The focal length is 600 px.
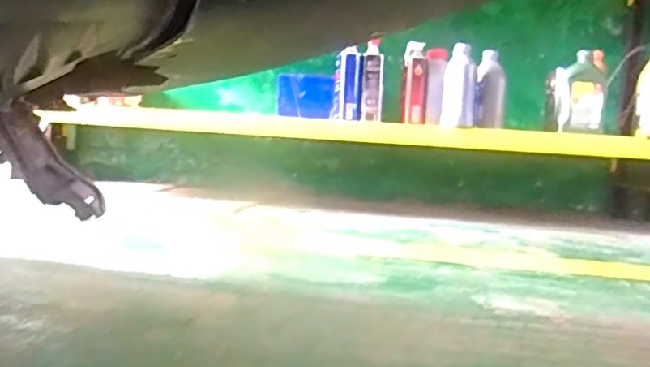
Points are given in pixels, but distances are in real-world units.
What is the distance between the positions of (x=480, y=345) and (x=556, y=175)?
1477mm

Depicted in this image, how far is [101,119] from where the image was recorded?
65.43 inches

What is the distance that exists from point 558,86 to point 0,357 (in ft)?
4.65

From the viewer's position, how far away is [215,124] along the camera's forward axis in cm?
168.1

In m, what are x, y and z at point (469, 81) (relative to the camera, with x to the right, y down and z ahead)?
(0.364, -0.256, 1.514)

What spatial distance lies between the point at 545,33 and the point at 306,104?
0.78m

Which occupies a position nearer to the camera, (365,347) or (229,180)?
(365,347)

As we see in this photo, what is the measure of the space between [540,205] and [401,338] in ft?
5.00

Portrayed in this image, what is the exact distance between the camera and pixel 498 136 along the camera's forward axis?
1.52 m

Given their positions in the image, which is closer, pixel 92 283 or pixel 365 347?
pixel 365 347

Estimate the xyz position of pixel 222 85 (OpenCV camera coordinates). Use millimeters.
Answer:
(-332, -317, 1953)

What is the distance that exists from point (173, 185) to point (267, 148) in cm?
35.0

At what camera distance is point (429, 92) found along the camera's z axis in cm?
159.7

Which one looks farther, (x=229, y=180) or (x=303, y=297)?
(x=229, y=180)

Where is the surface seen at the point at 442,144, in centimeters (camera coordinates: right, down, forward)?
(30.1, -10.0, 153.7)

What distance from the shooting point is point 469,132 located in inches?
59.65

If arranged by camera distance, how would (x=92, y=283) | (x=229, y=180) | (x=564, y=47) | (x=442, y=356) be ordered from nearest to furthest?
(x=442, y=356) < (x=92, y=283) < (x=564, y=47) < (x=229, y=180)

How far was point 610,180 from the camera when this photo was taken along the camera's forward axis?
73.43 inches

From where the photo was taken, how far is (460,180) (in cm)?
191.9

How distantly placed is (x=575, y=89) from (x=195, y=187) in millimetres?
1237

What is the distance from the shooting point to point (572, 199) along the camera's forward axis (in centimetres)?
192.5

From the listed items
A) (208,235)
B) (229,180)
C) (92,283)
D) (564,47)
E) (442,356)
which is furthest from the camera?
(229,180)

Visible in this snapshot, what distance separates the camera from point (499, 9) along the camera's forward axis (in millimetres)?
1898
